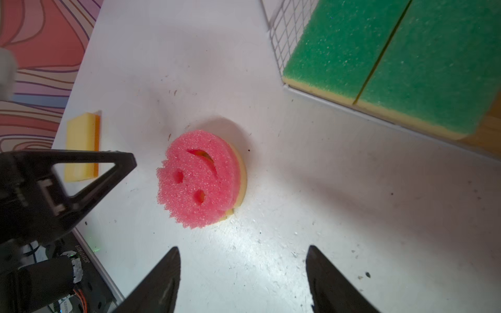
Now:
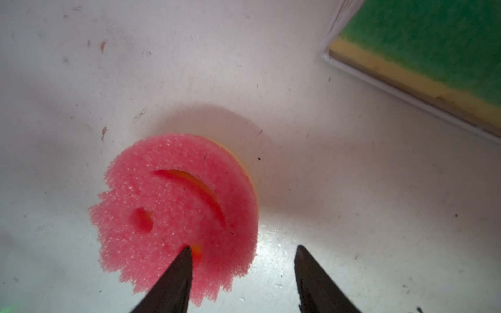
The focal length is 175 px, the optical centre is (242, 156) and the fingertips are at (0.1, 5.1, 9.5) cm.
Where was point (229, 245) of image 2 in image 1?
[218, 190]
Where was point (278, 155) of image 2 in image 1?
[261, 148]
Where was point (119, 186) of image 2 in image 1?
[171, 157]
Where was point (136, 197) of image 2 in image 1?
[177, 163]
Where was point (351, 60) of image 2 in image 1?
[299, 88]
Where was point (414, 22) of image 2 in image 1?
[318, 65]
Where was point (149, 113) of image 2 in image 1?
[192, 125]
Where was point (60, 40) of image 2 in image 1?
[157, 91]
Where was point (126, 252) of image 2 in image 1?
[169, 192]
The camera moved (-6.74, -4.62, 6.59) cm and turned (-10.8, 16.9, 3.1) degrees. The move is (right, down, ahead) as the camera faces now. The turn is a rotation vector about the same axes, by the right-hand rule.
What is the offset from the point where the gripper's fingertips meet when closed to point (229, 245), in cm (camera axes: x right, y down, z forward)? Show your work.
In image 1: (218, 190)
Lens distortion: small
Without the rotation = (218, 190) rotated by (10.8, -16.9, -3.1) degrees = (164, 161)
Parallax in y = 161 - 245 = -84 px
Pixels from centre = 161 - 156 = 5 px
Depth = (focal length * move down - pixels from centre * move ahead) / parallax = (175 * (-4.62) - 5 * 6.59) / (-84) = (-808.5 - 32.95) / (-84) = -841.45 / (-84) = 10.0 cm
Right of the camera ~ -0.7 cm
Down from the camera ~ 4.8 cm
Offset = (right, down, depth) - fingertips = (-0.7, 4.8, 10.0) - (0.1, 5.1, 9.5) = (-0.8, -0.3, 0.5) cm
Would the fingertips close on that exact spot? maybe
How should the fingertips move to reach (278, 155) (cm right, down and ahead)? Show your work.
In image 1: (261, 148)
Lens distortion: small
Without the rotation = (261, 148) rotated by (10.8, -16.9, -3.1) degrees = (207, 114)
Parallax in x = 207 - 278 = -71 px
Pixels from centre = 207 - 242 = -35 px
Depth = (focal length * move right - pixels from centre * move ahead) / parallax = (175 * (-6.74) - (-35) * 6.59) / (-71) = (-1179.5 - (-230.65)) / (-71) = -948.85 / (-71) = 13.4 cm
Right of the camera = (x - centre x) * depth / focal length = (278 - 242) * 13.4 / 175 = 2.8 cm
Down from the camera = (y - centre y) * depth / focal length = (155 - 156) * 13.4 / 175 = -0.1 cm
Offset = (right, down, depth) - fingertips = (2.8, -0.1, 13.4) - (0.1, 5.1, 9.5) = (2.7, -5.2, 3.9) cm
Would the fingertips close on that exact spot? no
